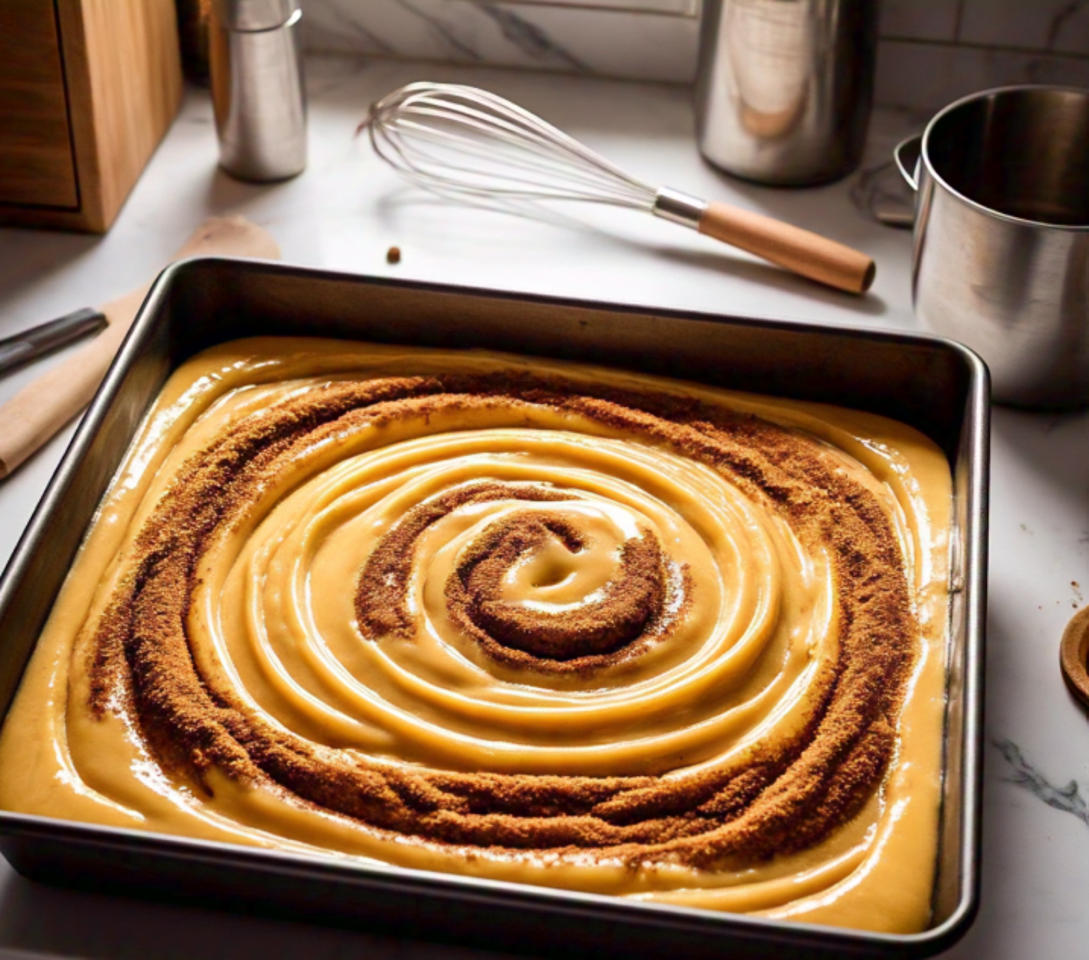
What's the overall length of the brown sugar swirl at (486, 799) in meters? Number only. 0.284
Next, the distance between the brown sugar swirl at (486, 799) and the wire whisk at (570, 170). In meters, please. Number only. 0.389
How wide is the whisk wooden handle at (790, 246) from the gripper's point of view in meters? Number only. 0.019
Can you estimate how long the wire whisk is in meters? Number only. 0.247
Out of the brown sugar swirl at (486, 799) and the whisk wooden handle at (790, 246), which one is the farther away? whisk wooden handle
